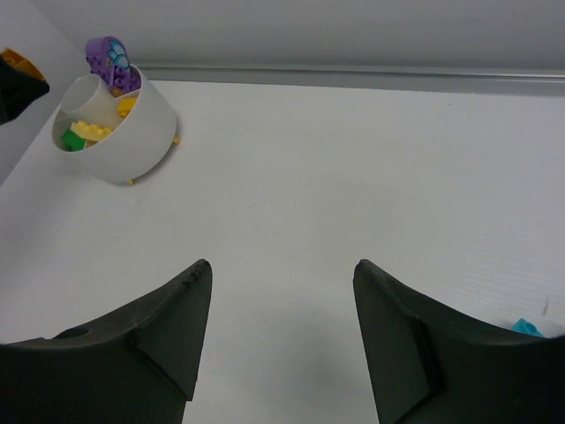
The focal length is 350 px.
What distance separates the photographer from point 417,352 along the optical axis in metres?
0.078

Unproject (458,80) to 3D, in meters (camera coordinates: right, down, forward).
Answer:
(0.211, -0.159, 0.415)

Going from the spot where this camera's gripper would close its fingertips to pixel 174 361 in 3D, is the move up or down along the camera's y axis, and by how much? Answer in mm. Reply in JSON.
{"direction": "down", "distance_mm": 19}

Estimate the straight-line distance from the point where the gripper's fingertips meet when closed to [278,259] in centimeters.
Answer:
22.6

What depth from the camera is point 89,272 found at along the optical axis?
461mm

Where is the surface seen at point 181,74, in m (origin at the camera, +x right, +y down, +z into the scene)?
(-0.180, -0.247, 0.619)

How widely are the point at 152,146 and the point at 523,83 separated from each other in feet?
1.494

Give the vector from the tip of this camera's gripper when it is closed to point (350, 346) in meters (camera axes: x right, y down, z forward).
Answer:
(0.062, 0.095, 0.162)

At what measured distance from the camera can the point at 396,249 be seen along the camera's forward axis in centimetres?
33.4

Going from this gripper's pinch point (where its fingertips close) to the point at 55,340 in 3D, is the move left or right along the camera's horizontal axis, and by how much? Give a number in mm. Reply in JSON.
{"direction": "left", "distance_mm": 44}

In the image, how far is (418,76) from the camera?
1.439 ft

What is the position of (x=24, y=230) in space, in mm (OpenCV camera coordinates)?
(-410, 28, 550)

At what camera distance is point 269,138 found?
1.489 ft

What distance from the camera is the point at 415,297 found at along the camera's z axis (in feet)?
0.327

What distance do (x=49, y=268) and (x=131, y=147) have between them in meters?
0.216

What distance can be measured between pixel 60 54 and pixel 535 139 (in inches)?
34.95

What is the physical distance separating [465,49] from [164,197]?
0.422m

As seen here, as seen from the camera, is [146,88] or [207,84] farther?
[207,84]

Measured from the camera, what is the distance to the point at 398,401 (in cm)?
9.2

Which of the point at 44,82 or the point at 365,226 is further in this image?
the point at 44,82

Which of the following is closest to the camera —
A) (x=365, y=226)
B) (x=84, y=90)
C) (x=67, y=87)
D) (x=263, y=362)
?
(x=263, y=362)

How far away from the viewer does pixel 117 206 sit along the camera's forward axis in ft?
1.634

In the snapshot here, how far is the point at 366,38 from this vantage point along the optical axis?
1.492 feet

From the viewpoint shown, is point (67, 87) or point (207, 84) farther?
point (67, 87)

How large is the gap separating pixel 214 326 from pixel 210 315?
0.013 metres

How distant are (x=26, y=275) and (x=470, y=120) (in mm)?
618

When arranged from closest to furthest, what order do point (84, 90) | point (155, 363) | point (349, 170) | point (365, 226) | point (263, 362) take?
1. point (155, 363)
2. point (263, 362)
3. point (365, 226)
4. point (349, 170)
5. point (84, 90)
